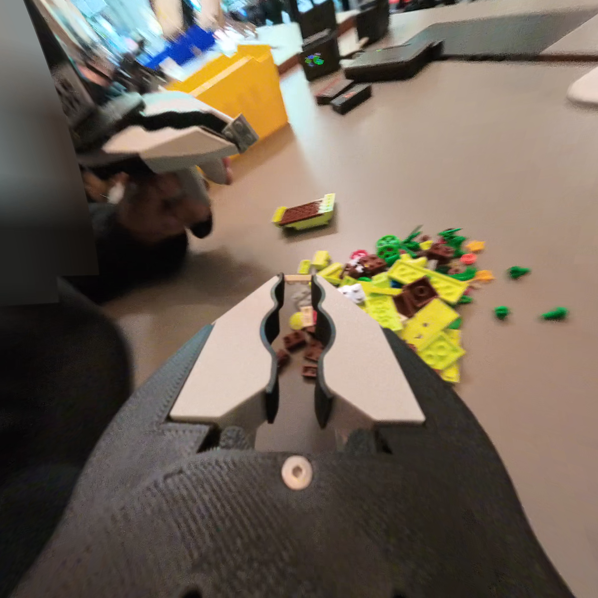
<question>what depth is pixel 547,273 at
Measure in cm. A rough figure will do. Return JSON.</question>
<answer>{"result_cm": 16}</answer>
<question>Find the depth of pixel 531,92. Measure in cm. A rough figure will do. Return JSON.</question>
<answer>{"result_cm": 25}</answer>
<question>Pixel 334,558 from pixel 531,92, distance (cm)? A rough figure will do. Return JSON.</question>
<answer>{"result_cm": 40}</answer>
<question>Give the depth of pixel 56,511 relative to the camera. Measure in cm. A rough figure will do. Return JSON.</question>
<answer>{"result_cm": 14}</answer>
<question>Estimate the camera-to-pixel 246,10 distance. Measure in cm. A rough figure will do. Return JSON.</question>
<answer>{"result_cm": 316}</answer>
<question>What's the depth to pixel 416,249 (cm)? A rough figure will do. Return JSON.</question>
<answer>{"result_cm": 20}</answer>
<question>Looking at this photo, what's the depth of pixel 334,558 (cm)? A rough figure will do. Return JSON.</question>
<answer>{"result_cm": 4}</answer>
